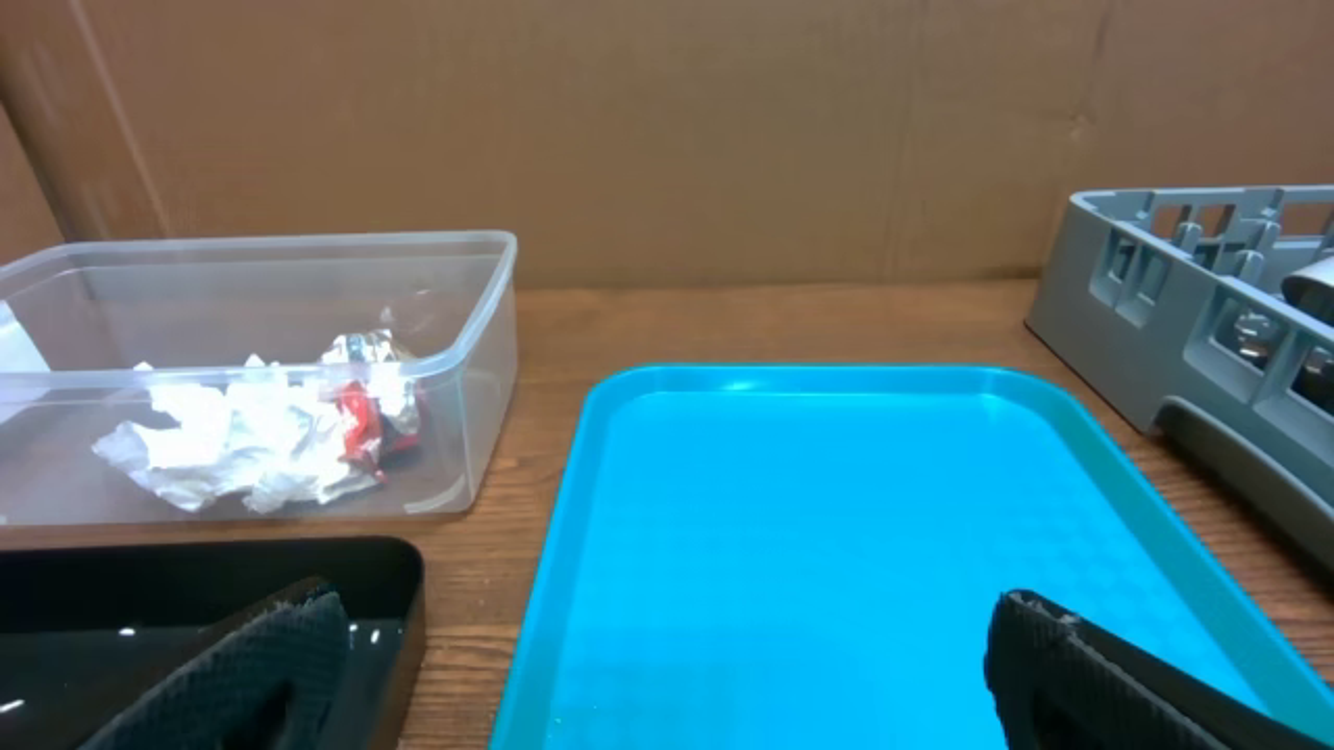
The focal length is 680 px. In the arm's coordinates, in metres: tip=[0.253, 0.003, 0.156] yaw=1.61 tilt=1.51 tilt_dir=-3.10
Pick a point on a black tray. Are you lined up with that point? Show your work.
Black tray: pixel (105, 605)
Going straight down, the gripper lands: below the image
Error right in the image: about -0.247 m
Error up in the image: about 0.137 m
Image right, in the arm's axes = (cos(yaw), sin(yaw)) = (cos(1.61), sin(1.61)) = (-0.039, 0.999)
Image up, in the arm's axes = (-sin(yaw), cos(yaw)) = (-0.999, -0.039)
Move = error right * image right + error up * image up = -0.247 * (-0.039, 0.999) + 0.137 * (-0.999, -0.039) = (-0.127, -0.252) m
Target = tip + move = (0.253, 0.003) + (-0.127, -0.252) = (0.126, -0.249) m
Distance to move = sqrt((-0.127)^2 + (-0.252)^2) = 0.282 m
Lined up (within 0.02 m)? 0.282 >= 0.02, so no
